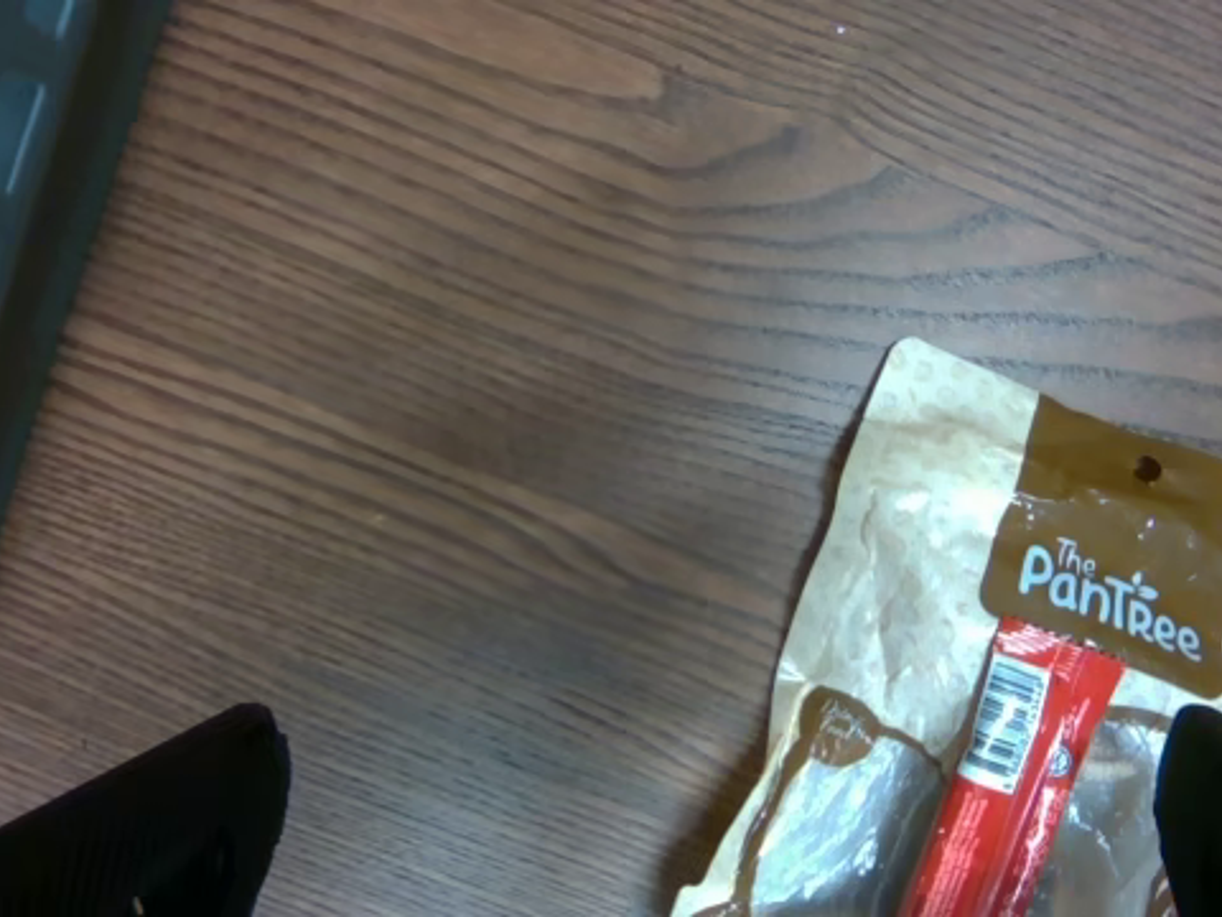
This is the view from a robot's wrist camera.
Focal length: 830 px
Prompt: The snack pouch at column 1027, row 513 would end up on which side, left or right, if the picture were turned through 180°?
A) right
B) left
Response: B) left

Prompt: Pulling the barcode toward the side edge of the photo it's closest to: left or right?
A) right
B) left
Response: A) right

